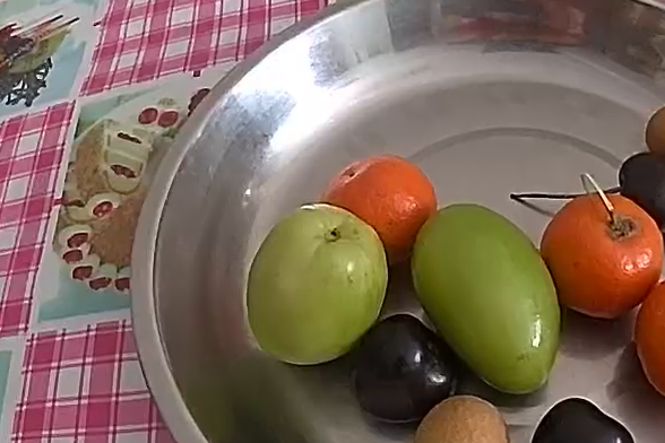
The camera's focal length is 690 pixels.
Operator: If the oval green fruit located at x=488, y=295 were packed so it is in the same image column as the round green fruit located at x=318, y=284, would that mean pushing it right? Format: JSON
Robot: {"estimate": "no"}
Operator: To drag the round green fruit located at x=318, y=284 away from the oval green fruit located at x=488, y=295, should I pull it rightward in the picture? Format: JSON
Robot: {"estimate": "no"}
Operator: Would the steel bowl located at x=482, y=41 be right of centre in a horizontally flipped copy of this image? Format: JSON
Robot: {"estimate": "no"}
